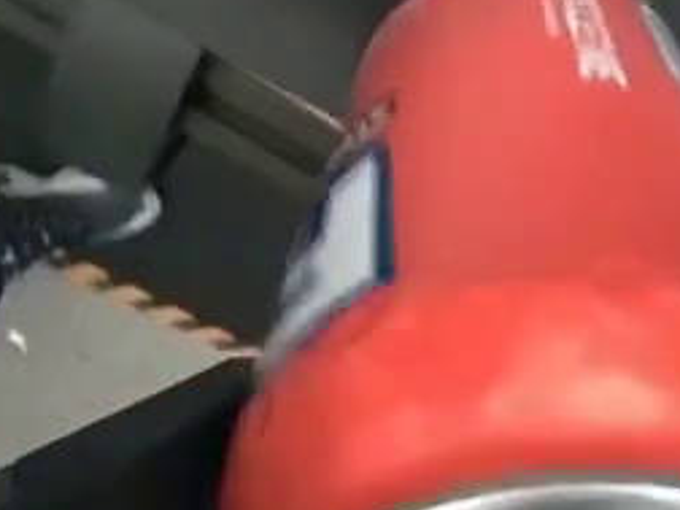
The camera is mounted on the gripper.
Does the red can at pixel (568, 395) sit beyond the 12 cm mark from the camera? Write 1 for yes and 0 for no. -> 0
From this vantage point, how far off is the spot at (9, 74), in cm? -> 20.7 cm
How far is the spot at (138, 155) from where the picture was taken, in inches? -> 8.2 in
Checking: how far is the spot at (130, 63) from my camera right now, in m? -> 0.197 m
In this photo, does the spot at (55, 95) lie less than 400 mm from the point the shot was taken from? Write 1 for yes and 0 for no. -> 1
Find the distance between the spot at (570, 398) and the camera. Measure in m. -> 0.068 m
